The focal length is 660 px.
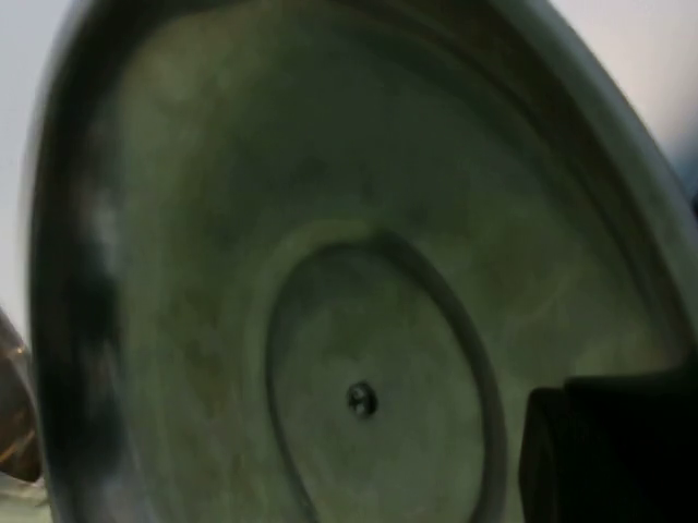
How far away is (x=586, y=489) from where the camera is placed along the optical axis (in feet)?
0.260

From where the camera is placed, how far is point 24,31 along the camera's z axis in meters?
0.427

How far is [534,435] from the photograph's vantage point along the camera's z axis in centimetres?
10.5

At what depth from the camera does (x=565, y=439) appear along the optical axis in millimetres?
91

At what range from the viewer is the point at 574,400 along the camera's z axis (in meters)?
0.105

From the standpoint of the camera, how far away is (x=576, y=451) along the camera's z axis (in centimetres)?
8.8

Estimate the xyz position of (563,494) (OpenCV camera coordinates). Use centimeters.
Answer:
(2.6, 2.7, 7.9)

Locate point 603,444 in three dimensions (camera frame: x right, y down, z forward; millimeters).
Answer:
(35, 24, 91)

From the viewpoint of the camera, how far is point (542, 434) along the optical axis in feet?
0.322

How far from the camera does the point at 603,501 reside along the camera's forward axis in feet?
0.252

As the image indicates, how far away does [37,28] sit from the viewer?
42.4 cm
